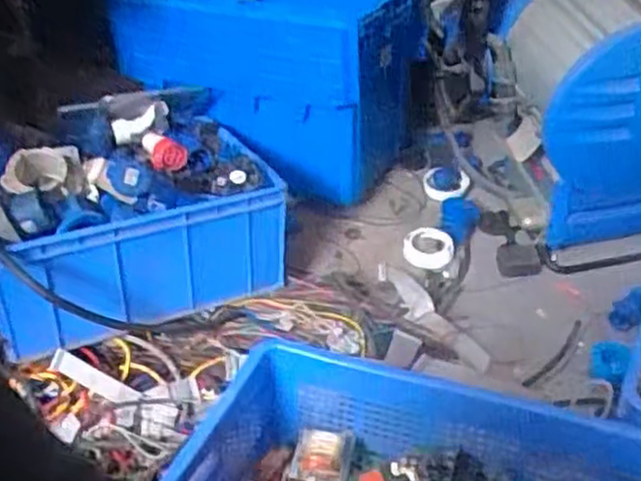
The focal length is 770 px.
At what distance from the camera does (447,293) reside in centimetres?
157.5

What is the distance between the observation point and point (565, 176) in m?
1.537

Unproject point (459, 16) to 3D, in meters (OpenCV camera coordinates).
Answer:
(0.267, -0.431, 1.468)

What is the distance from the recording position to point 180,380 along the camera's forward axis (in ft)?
4.345

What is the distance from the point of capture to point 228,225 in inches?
53.11

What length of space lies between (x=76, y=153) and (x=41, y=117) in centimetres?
44.4

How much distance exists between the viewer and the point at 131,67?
1.643 metres

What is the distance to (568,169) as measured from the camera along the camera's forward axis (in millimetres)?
1521

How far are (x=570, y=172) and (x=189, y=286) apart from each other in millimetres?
783

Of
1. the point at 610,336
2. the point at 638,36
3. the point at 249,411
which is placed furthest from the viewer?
the point at 610,336

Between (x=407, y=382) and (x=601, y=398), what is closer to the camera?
(x=407, y=382)

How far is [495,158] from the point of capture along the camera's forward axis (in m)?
1.663

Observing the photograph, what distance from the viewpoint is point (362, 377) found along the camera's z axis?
1.010m

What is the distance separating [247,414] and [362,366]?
21.0 cm

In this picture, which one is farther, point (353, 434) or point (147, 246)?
point (147, 246)

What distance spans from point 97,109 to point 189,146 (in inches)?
7.30

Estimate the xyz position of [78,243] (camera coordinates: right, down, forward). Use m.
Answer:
(-0.388, 0.005, 1.251)

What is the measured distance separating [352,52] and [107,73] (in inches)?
23.90

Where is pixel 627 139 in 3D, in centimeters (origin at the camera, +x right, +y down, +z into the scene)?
(59.3, -19.6, 145.4)

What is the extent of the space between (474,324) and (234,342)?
473 millimetres

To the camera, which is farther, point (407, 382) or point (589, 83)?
point (589, 83)

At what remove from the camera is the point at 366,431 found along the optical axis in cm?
105.9

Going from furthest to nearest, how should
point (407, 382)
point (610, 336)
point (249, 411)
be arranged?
point (610, 336), point (249, 411), point (407, 382)
